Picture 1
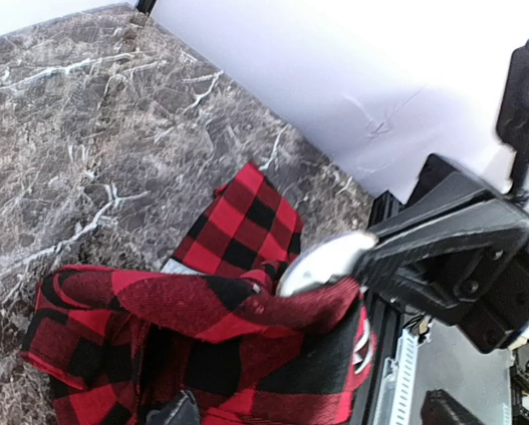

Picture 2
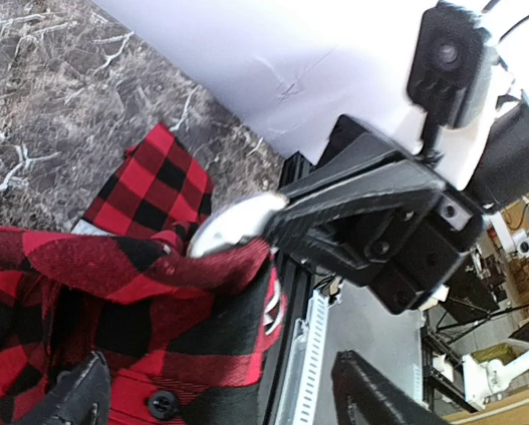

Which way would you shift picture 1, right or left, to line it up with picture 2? left
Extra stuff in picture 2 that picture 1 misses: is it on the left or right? right
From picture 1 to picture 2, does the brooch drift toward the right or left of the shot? left
